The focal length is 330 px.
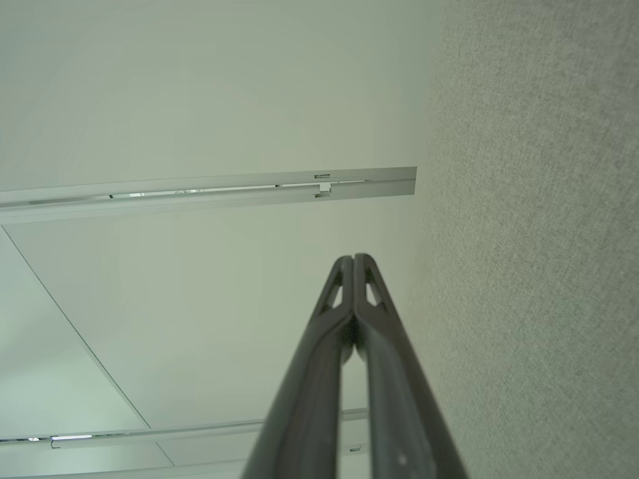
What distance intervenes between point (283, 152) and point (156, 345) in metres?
0.702

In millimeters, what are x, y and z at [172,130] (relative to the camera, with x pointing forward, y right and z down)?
(667, -293, -217)

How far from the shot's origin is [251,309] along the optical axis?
0.952m

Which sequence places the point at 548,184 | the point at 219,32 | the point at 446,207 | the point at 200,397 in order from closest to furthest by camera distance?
the point at 548,184
the point at 446,207
the point at 219,32
the point at 200,397

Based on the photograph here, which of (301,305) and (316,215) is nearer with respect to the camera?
(316,215)

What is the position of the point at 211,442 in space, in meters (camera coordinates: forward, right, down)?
(1.327, -0.431, 0.809)

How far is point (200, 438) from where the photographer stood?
51.28 inches

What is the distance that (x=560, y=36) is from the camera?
15.0 centimetres

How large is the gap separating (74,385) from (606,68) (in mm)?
1413

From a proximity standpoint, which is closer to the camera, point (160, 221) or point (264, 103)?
point (264, 103)

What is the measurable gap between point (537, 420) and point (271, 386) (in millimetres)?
1106

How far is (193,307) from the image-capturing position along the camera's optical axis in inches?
36.33

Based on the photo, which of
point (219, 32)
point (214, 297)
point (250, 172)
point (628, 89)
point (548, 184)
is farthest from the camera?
point (214, 297)

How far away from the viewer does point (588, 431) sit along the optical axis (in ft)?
0.492

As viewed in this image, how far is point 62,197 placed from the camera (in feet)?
2.387

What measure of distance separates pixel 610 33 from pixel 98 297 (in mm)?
1045

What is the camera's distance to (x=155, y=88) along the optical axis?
0.623m

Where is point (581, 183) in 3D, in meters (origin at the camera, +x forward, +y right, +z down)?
(0.145, 0.124, -0.026)

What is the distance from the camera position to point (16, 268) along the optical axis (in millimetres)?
805

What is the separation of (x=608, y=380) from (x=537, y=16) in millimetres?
189

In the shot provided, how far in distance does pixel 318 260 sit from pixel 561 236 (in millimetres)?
727

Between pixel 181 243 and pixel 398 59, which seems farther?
pixel 181 243

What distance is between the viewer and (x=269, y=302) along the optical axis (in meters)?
0.945
